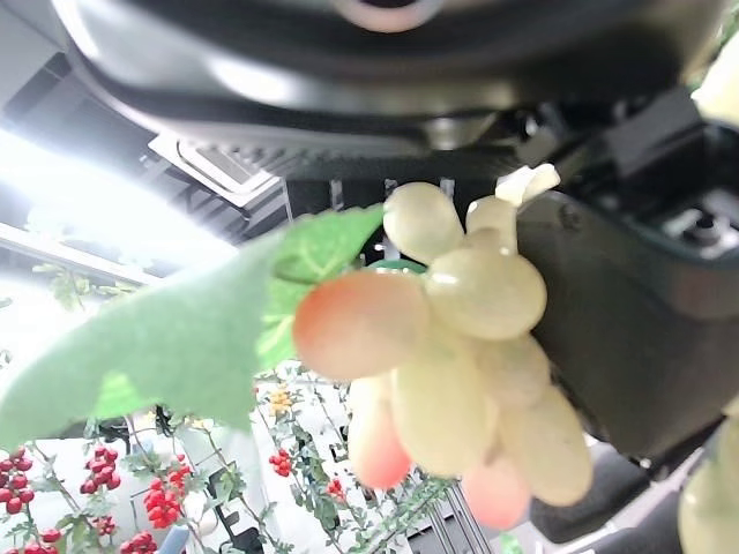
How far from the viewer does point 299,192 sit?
106 mm

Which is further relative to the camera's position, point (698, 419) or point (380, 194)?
point (380, 194)

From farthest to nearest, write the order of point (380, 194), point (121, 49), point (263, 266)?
point (380, 194), point (263, 266), point (121, 49)

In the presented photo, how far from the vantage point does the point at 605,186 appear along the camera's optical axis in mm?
58

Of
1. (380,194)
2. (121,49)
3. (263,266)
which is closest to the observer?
(121,49)

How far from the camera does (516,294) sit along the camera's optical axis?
0.227 feet

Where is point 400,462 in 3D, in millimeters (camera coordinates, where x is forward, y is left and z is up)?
(86, -3, -42)

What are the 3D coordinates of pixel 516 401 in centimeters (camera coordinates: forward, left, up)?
(7.8, -2.9, -2.5)

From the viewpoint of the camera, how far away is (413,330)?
0.237 feet

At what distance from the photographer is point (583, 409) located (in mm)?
77

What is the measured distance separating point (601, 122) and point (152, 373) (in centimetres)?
9.2

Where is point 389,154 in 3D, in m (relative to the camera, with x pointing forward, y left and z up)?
(0.064, -0.001, 0.025)

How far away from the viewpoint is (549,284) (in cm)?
7.1

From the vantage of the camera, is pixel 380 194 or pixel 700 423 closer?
pixel 700 423

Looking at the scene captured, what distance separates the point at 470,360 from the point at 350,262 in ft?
0.121

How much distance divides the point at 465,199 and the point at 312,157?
62mm

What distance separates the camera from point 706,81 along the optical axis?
11.7cm

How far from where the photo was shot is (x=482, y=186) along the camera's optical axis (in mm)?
117

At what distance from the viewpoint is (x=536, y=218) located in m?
0.068

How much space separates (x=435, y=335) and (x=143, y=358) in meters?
0.059

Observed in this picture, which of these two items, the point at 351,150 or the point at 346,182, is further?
the point at 346,182

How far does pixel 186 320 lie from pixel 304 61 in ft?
0.174

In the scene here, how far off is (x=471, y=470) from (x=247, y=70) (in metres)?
0.090
